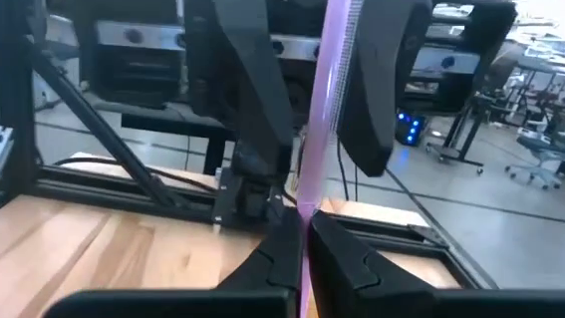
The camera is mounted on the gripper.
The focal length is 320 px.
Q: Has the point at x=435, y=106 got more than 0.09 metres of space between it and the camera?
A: yes
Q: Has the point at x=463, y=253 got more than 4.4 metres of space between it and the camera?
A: no
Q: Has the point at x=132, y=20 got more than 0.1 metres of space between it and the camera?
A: yes
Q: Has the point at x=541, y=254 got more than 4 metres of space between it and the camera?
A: no
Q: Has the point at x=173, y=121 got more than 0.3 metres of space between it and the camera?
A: yes
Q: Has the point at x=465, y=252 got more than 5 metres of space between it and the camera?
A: no
